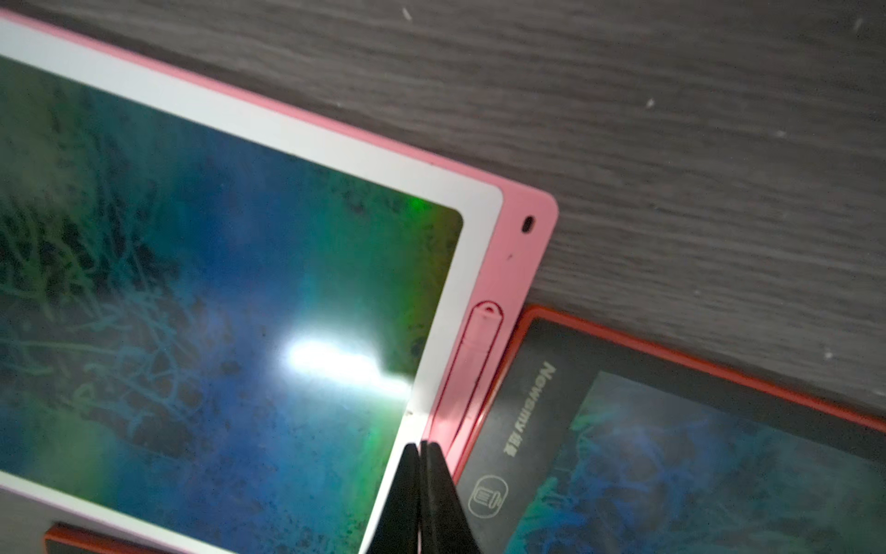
Q: Must the end effector translate rightward to align with the red tablet located at column 632, row 448? Write 1 for yes and 0 for no.
A: 1
Q: How much does the wrist need to advance for the fingertips to be even with the red tablet located at column 632, row 448 (centimetres)? Leave out the unit.
A: 0.7
